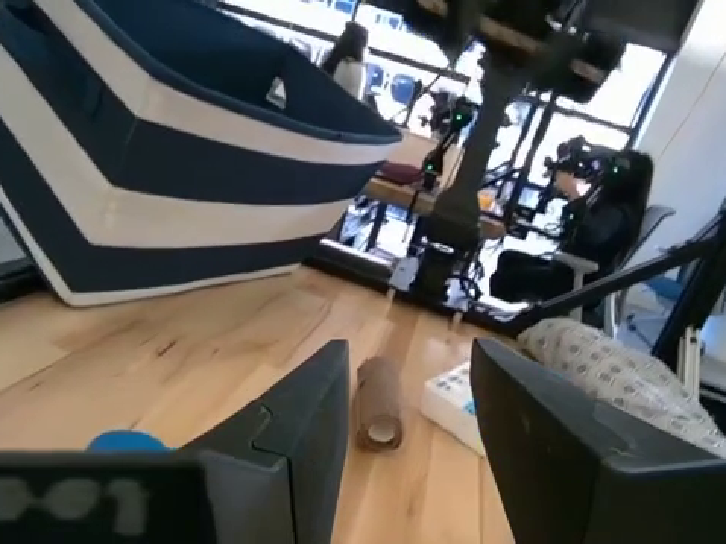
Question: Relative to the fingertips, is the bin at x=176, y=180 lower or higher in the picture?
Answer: higher

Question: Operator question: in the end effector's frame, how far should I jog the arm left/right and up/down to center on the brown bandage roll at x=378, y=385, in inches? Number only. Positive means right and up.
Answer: (-0.2, -7.4)

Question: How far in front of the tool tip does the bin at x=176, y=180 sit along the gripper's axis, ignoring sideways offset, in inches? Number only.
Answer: 10.6

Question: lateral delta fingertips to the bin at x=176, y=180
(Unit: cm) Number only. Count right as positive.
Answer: -15.6

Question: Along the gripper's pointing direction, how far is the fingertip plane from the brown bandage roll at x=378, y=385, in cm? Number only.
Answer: 28.7

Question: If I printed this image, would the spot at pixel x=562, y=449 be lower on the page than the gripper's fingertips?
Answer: yes

